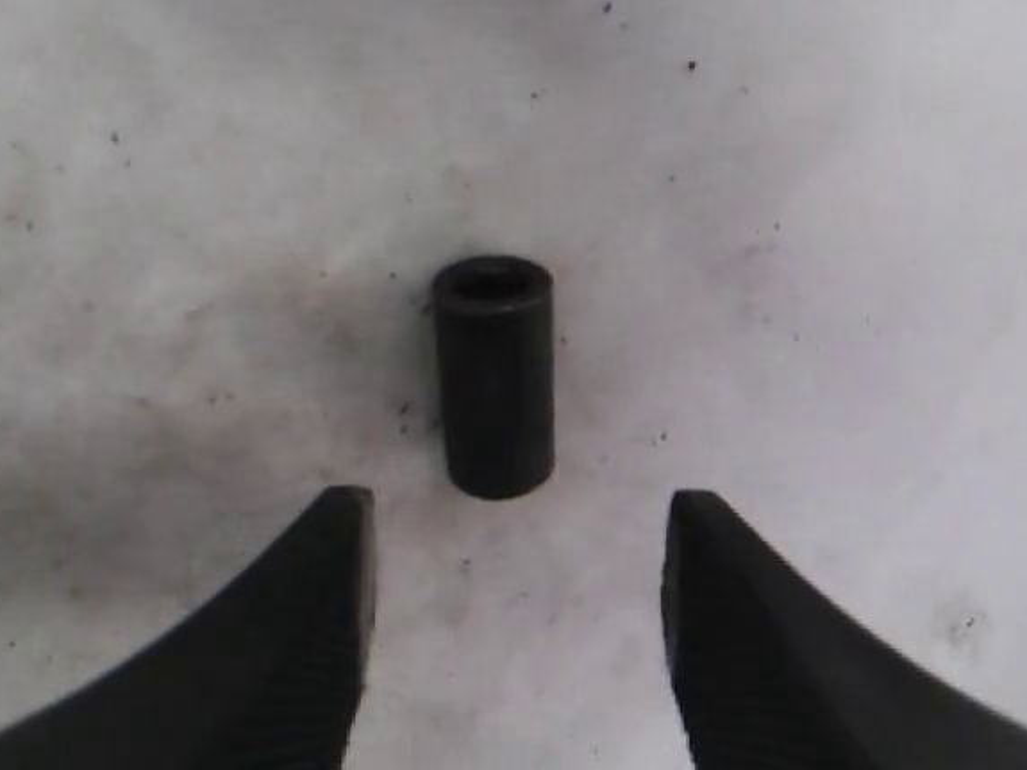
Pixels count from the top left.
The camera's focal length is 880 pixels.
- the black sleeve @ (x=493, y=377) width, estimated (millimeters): 19
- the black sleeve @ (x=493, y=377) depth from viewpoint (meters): 0.133
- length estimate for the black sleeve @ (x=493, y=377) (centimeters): 4.0
